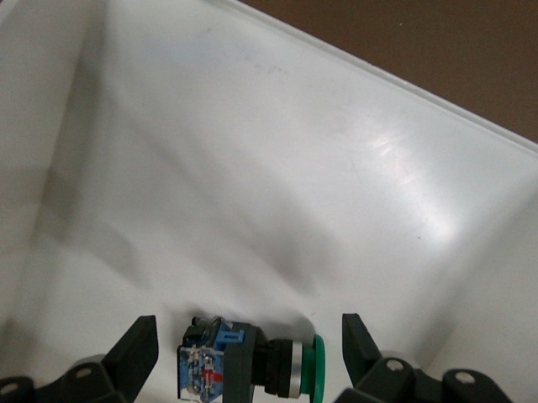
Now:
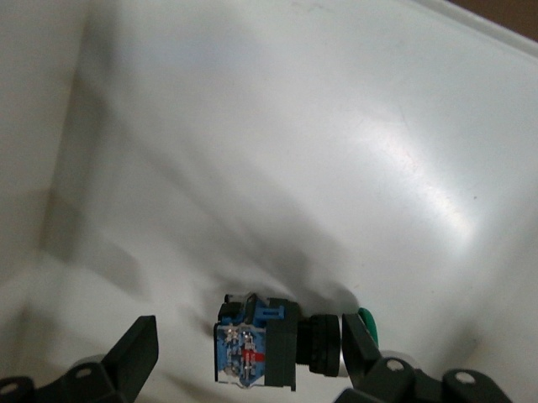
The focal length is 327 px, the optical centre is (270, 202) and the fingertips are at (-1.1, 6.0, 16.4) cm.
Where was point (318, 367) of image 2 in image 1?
[270, 388]
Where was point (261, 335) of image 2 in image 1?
[219, 357]
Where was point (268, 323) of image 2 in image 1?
[227, 346]
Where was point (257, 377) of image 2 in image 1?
[216, 396]
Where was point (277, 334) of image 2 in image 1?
[234, 357]
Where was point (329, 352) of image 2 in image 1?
[280, 375]
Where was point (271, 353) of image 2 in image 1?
[229, 375]
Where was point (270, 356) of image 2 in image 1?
[227, 377]
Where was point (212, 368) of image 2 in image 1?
[175, 387]
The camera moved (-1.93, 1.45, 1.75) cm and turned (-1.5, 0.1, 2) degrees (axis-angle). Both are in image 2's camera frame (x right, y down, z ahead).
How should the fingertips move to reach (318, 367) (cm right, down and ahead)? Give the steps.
Same point in image 1: (270, 388)
Lens distortion: small
With the camera's turn undone = (270, 388) rotated by (1.5, -0.1, -2) degrees = (276, 377)
Disparity in x = 276 − 318 = -42 px
Pixels from centre = 276 − 270 = 6 px
Depth = (focal length × move right − pixels from centre × move ahead) ÷ disparity = (327 × (-1.93) − 6 × 1.75) ÷ (-42) = (-631.11 − 10.5) ÷ (-42) = -641.61 ÷ (-42) = 15.3 cm
Right of the camera = (x − centre x) × depth ÷ focal length = (318 − 270) × 15.3 ÷ 327 = 2.2 cm
Down from the camera = (y − centre y) × depth ÷ focal length = (367 − 202) × 15.3 ÷ 327 = 7.7 cm
Offset = (right, down, depth) − fingertips = (2.2, 7.7, 15.3) − (-1.1, 6.0, 16.4) = (3.3, 1.7, -1.1) cm
If I closed now, would that point be between the fingertips? maybe
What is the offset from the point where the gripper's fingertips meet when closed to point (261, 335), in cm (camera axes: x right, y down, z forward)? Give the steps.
Same point in image 1: (219, 357)
Lens distortion: small
With the camera's turn undone = (219, 357) rotated by (1.5, -0.1, -2) degrees = (224, 348)
Disparity in x = 224 − 261 = -37 px
Pixels from centre = 224 − 270 = -46 px
Depth = (focal length × move right − pixels from centre × move ahead) ÷ disparity = (327 × (-1.93) − (-46) × 1.75) ÷ (-37) = (-631.11 − (-80.5)) ÷ (-37) = -550.61 ÷ (-37) = 14.9 cm
Right of the camera = (x − centre x) × depth ÷ focal length = (261 − 270) × 14.9 ÷ 327 = -0.4 cm
Down from the camera = (y − centre y) × depth ÷ focal length = (335 − 202) × 14.9 ÷ 327 = 6.1 cm
Offset = (right, down, depth) − fingertips = (-0.4, 6.1, 14.9) − (-1.1, 6.0, 16.4) = (0.7, 0.1, -1.5) cm
If I closed now, would that point be between the fingertips? yes
